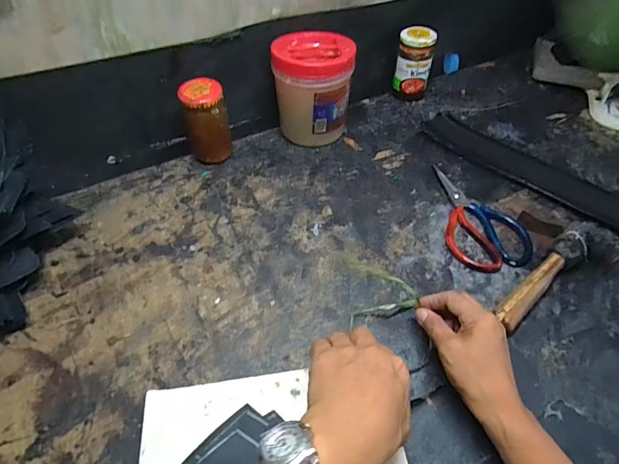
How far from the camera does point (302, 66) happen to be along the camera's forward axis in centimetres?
53.3

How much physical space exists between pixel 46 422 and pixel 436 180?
1.797 ft

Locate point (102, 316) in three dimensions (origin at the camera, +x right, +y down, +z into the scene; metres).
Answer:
(-0.232, 0.095, 0.438)

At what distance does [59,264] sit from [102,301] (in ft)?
0.29

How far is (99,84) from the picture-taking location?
0.55 m

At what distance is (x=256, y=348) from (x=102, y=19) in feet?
1.47

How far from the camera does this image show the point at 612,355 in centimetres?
40.9

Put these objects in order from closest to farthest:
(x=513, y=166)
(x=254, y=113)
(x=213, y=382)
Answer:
(x=213, y=382)
(x=513, y=166)
(x=254, y=113)

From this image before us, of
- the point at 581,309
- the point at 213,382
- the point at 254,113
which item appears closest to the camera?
the point at 213,382

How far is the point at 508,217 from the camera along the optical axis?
0.52m

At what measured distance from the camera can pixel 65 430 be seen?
36.1cm

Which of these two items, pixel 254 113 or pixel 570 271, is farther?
pixel 254 113

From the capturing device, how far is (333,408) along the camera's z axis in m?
0.25

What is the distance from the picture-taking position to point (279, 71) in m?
0.55

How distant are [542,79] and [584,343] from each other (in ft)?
1.81

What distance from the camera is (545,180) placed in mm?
572

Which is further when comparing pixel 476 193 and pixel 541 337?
pixel 476 193

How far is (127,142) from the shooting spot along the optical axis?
61.6 centimetres

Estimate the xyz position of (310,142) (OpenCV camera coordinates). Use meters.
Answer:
(0.002, -0.144, 0.631)

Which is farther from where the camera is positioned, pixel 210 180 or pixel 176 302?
pixel 210 180

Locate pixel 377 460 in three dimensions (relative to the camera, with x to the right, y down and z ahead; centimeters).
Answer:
(4.2, 14.3, 24.3)

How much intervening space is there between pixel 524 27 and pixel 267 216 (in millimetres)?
715

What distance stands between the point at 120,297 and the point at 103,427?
0.14 metres
